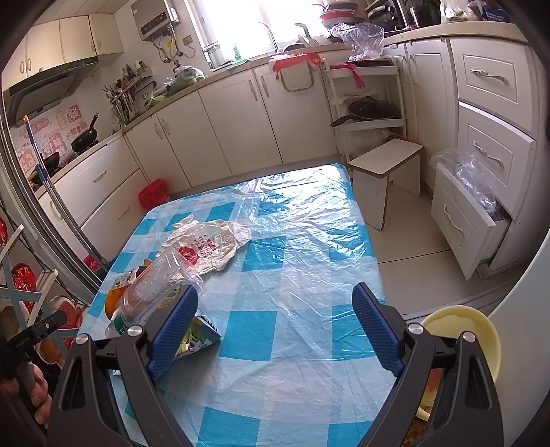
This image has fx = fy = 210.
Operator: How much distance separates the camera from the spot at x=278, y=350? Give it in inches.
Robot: approx. 6.9 inches
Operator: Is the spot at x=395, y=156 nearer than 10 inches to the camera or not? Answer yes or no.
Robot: no
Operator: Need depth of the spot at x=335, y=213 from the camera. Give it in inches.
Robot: approx. 11.6 inches
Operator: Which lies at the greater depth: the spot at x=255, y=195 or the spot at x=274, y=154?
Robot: the spot at x=274, y=154
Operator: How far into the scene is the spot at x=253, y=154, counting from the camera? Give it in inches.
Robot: approx. 52.3 inches
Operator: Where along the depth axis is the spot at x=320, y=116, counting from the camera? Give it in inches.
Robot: approx. 42.9 inches
